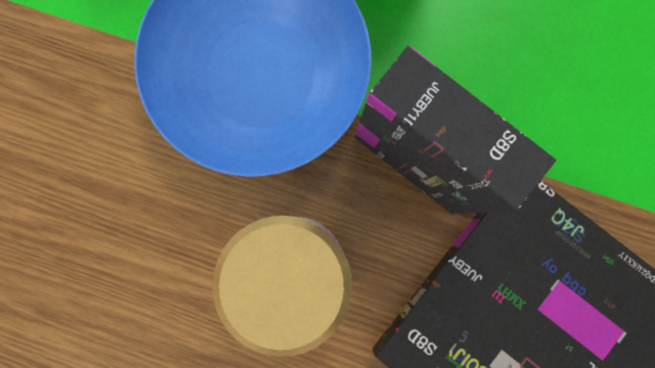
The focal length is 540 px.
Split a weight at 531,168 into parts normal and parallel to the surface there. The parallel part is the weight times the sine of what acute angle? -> ~0 degrees
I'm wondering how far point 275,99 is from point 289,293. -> ~16.6 centimeters
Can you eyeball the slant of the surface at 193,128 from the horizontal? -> ~39 degrees
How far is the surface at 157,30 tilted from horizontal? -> ~54 degrees
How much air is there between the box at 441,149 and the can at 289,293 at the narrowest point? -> ~6.1 centimeters
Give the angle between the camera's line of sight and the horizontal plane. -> ~86 degrees
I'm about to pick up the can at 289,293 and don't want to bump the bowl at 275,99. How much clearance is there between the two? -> ~2.7 centimeters
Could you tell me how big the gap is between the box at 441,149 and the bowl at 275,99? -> ~0.5 centimeters
